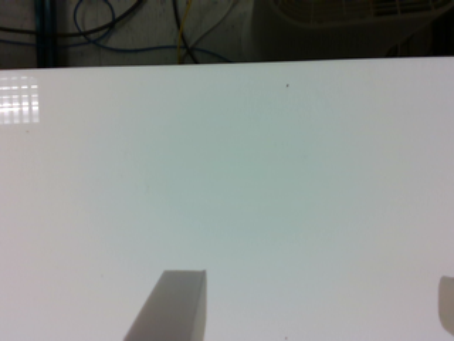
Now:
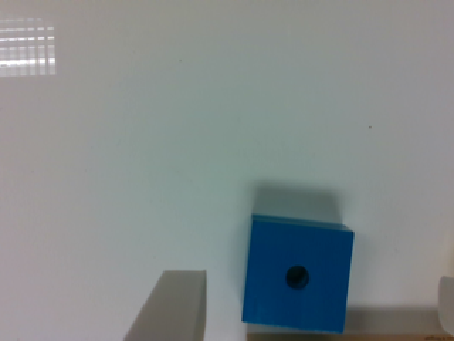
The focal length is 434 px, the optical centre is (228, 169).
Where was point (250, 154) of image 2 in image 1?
out of view
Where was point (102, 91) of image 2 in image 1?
[36, 290]
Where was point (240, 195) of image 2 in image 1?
out of view
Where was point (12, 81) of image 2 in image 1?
out of view
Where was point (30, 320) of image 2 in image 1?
out of view
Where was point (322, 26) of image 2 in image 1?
[248, 222]
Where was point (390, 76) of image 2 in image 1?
[312, 270]
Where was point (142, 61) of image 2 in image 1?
[75, 260]
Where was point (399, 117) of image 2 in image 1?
[321, 312]
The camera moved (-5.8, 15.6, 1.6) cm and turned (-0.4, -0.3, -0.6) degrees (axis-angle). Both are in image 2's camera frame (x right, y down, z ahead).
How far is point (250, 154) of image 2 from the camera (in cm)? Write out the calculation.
In image 1: out of view, so can't triangulate
Estimated depth: about 34.2 cm
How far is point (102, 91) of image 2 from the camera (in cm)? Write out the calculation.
In image 1: (36, 290)
Lens distortion: small
With the camera's turn undone = (36, 290) rotated by (0.4, 0.3, 0.6) degrees = (38, 284)
Shift in y = 284 - 91 = 193 px
Pixels from centre = 284 - 169 = 115 px
Depth = (focal length * move down - pixels from centre * move ahead) / shift = (434 * 15.6 - 115 * 1.6) / 193 = (6770.4 - 184) / 193 = 6586.4 / 193 = 34.1 cm
